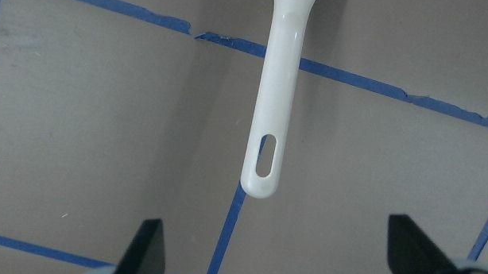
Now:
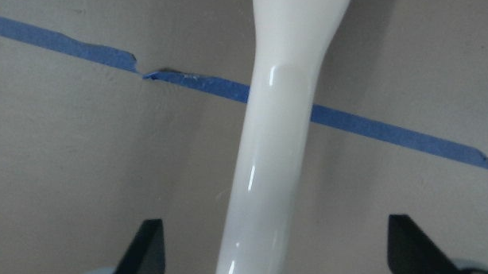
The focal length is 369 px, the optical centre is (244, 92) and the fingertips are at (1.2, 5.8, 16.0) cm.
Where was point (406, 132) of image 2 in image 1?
[357, 77]
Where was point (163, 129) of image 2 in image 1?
[204, 73]
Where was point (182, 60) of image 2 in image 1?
[220, 27]
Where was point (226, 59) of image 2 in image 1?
[247, 26]
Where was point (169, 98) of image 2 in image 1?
[210, 52]
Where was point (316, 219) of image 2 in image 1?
[301, 138]
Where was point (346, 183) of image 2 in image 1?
[320, 112]
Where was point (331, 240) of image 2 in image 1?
[310, 154]
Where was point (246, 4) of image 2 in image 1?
out of view
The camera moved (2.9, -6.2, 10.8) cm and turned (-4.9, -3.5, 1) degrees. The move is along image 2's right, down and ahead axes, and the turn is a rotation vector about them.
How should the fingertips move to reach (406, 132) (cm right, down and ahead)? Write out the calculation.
Match in image 1: (357, 77)
Lens distortion: small
Without the rotation = (357, 77) rotated by (4.9, 3.5, -1) degrees = (383, 42)
Parallax in y = 42 - 132 = -90 px
Pixels from centre = 42 - 92 = -50 px
Depth = (focal length * move down - pixels from centre * move ahead) / parallax = (369 * (-6.2) - (-50) * 10.8) / (-90) = (-2287.8 - (-540)) / (-90) = -1747.8 / (-90) = 19.4 cm
Right of the camera = (x - centre x) * depth / focal length = (406 - 244) * 19.4 / 369 = 8.5 cm
Down from the camera = (y - centre y) * depth / focal length = (132 - 92) * 19.4 / 369 = 2.1 cm
Offset = (right, down, depth) - fingertips = (8.5, 2.1, 19.4) - (1.2, 5.8, 16.0) = (7.3, -3.7, 3.4) cm
Between the fingers? no
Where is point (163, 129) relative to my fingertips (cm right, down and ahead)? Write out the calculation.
Match in image 1: (204, 73)
Lens distortion: small
Without the rotation = (204, 73) rotated by (4.9, 3.5, -1) degrees = (226, 42)
Parallax in y = 42 - 129 = -87 px
Pixels from centre = 42 - 92 = -50 px
Depth = (focal length * move down - pixels from centre * move ahead) / parallax = (369 * (-6.2) - (-50) * 10.8) / (-87) = (-2287.8 - (-540)) / (-87) = -1747.8 / (-87) = 20.1 cm
Right of the camera = (x - centre x) * depth / focal length = (163 - 244) * 20.1 / 369 = -4.4 cm
Down from the camera = (y - centre y) * depth / focal length = (129 - 92) * 20.1 / 369 = 2.0 cm
Offset = (right, down, depth) - fingertips = (-4.4, 2.0, 20.1) - (1.2, 5.8, 16.0) = (-5.6, -3.8, 4.1) cm
Between the fingers? no
